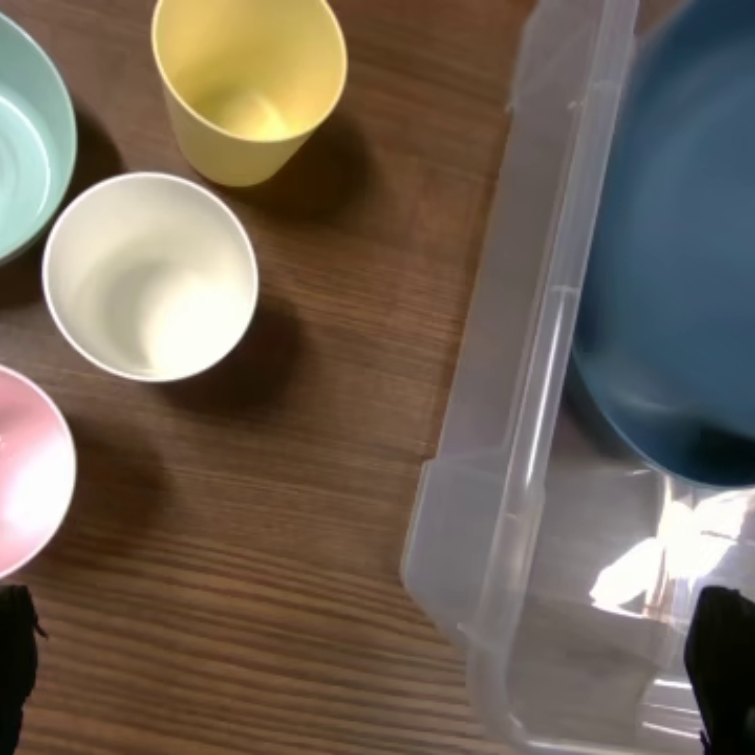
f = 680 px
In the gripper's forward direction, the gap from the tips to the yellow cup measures eleven inches.
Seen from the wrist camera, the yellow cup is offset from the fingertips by two inches left.
